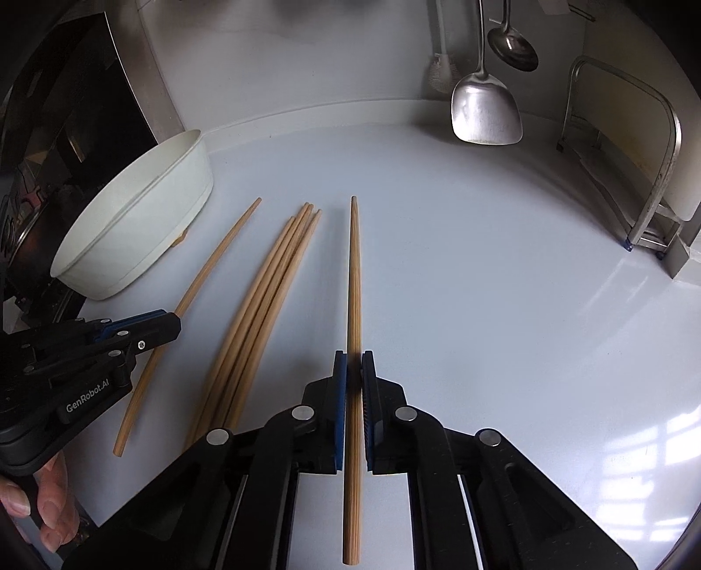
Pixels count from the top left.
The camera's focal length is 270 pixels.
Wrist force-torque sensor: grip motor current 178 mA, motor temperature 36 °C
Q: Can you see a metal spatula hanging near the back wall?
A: Yes, a metal spatula is there.
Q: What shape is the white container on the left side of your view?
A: The white container is oval.
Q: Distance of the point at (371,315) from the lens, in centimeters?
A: 16.8
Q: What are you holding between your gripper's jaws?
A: A wooden chopstick
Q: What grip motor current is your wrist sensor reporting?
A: The grip motor current is 178 mA.
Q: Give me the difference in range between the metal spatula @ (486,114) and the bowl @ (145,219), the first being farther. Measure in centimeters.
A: 4.1
